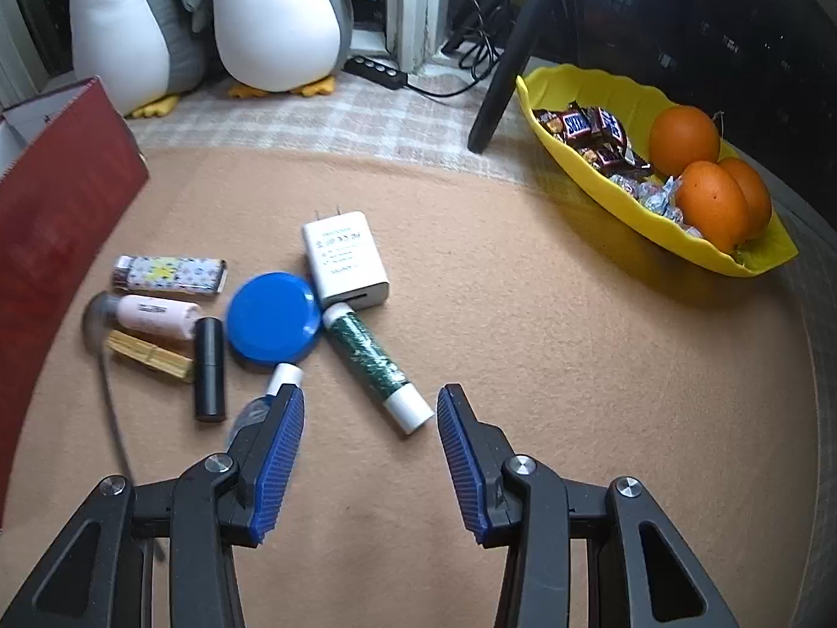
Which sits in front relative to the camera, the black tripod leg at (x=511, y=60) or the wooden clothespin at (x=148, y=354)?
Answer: wooden clothespin
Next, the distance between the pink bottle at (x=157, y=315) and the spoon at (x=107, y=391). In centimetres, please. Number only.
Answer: 6.0
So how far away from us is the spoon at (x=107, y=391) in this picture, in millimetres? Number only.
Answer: 169
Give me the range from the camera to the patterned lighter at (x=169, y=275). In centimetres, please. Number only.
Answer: 19.3
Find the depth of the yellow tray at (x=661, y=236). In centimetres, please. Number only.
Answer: 17.2
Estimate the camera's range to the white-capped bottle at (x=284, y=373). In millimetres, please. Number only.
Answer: 164
